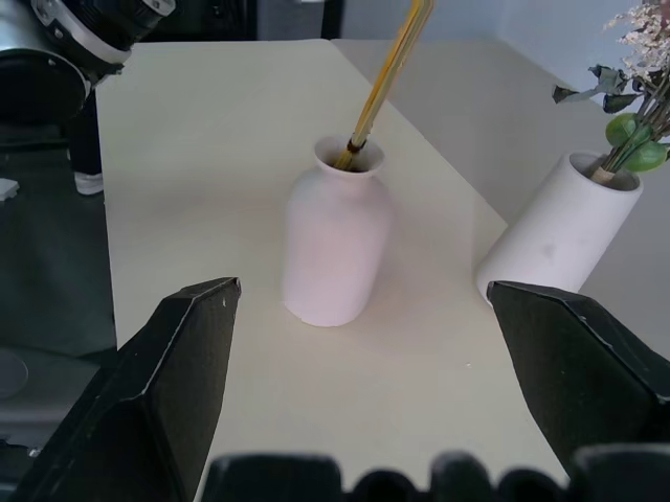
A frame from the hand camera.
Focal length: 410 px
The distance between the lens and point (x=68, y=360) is 45.4 centimetres.
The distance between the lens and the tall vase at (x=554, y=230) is 30.1 centimetres.
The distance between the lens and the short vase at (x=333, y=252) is 27.4 centimetres.
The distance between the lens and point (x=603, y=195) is 27.3 centimetres.
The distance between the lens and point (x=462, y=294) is 38.0 centimetres.
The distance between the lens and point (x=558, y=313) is 7.6 centimetres.
